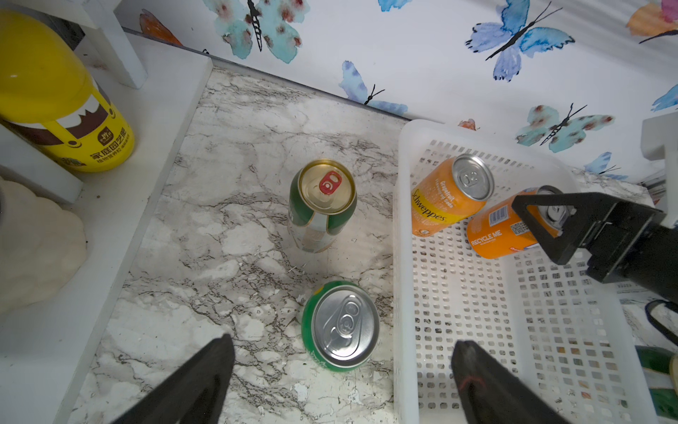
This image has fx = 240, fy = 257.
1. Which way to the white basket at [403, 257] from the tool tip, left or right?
Right, I think.
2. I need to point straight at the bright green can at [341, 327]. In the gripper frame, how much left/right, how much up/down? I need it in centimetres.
It's 0.1 centimetres to the left and 6.1 centimetres down.
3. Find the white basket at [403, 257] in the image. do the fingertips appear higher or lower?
In the image, the fingertips appear lower than the white basket at [403, 257].
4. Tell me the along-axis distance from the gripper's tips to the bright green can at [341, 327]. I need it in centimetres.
Close to 6.1 centimetres.
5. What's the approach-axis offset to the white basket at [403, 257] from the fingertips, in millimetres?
118 millimetres from the fingertips.
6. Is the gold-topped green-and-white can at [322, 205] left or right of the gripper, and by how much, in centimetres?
1.7 centimetres to the left, roughly.
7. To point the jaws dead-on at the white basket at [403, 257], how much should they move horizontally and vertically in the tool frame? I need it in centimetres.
The in-plane displacement from the gripper axis to the white basket at [403, 257] amounts to 5.7 centimetres to the right and 4.3 centimetres down.
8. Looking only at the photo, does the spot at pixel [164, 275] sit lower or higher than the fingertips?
The spot at pixel [164, 275] is higher in the photo.
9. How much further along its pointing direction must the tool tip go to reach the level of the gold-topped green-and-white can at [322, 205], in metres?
0.128 metres or so.
